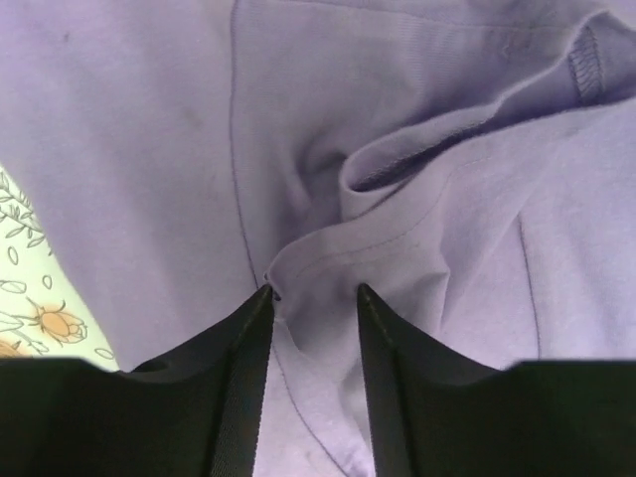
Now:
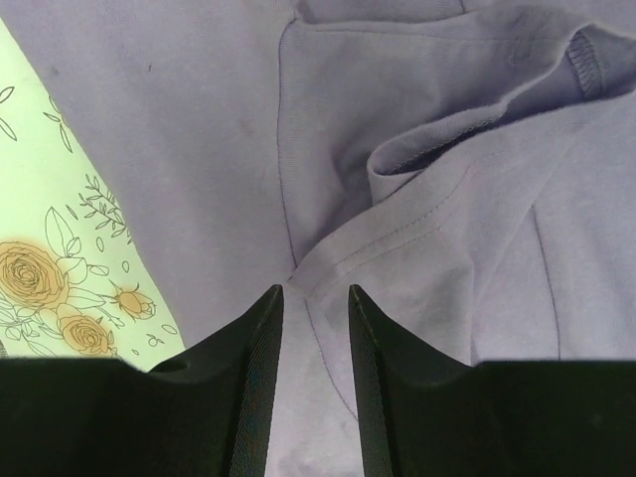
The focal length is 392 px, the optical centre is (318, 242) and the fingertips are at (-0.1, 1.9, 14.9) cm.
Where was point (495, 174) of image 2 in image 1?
[478, 180]
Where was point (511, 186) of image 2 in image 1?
[495, 193]
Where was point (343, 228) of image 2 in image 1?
[309, 236]
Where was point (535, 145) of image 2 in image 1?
[524, 151]
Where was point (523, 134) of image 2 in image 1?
[513, 140]
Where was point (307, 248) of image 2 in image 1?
[268, 260]
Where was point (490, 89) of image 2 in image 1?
[479, 85]
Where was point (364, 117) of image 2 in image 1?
[333, 111]
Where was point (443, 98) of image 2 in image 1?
[426, 93]
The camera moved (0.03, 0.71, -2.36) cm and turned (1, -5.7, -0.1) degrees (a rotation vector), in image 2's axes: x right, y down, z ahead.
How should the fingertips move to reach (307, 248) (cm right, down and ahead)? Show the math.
Same point in image 1: (268, 260)
Lens distortion: small
With the camera's turn undone = (268, 260) rotated by (-1, 5.7, 0.1) degrees = (307, 267)
Disparity in y = 267 - 248 = 19 px
Pixels from centre = 267 - 242 = 25 px
Depth = (focal length * move down - pixels from centre * move ahead) / disparity = (392 * 0.71 - 25 * (-2.36)) / 19 = (278.32 - (-59)) / 19 = 337.32 / 19 = 17.8 cm
Right of the camera = (x - centre x) * depth / focal length = (307 - 318) * 17.8 / 392 = -0.5 cm
Down from the camera = (y - centre y) * depth / focal length = (248 - 242) * 17.8 / 392 = 0.3 cm
Offset = (right, down, depth) - fingertips = (-0.5, 0.3, 17.8) - (-0.1, 1.9, 14.9) = (-0.4, -1.6, 2.9) cm
Between the fingers? no
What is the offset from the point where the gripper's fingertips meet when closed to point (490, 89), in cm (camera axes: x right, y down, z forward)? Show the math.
Same point in image 1: (479, 85)
Lens distortion: small
With the camera's turn undone = (479, 85) rotated by (-1, 5.7, 0.1) degrees = (526, 86)
Disparity in x = 526 - 490 = 36 px
Pixels from centre = 526 - 318 = 208 px
Depth = (focal length * move right - pixels from centre * move ahead) / disparity = (392 * 0.03 - 208 * (-2.36)) / 36 = (11.76 - (-490.88)) / 36 = 502.64 / 36 = 14.0 cm
Right of the camera = (x - centre x) * depth / focal length = (490 - 318) * 14.0 / 392 = 6.1 cm
Down from the camera = (y - centre y) * depth / focal length = (89 - 242) * 14.0 / 392 = -5.5 cm
Offset = (right, down, depth) - fingertips = (6.1, -5.5, 14.0) - (-0.1, 1.9, 14.9) = (6.2, -7.4, -0.9) cm
Between the fingers? no
